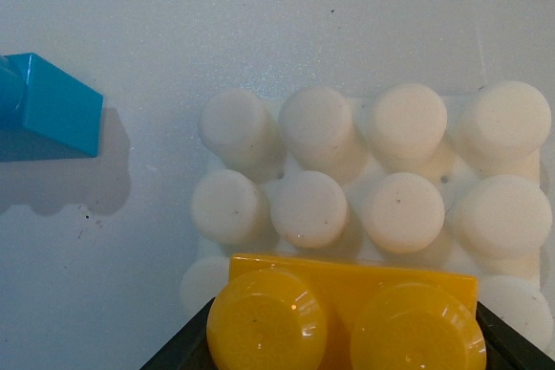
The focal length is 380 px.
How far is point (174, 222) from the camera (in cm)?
16.7
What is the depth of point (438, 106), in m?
0.125
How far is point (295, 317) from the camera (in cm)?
7.4
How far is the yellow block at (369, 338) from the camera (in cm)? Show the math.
Real span ≈ 5.5 cm
Endpoints: (209, 322), (484, 351)
Span in pixels = √((484 - 209)² + (351 - 322)²) = 277 px
Depth = focal length · real span / span in pixels = 380 · 5.5 / 277 = 7.5 cm
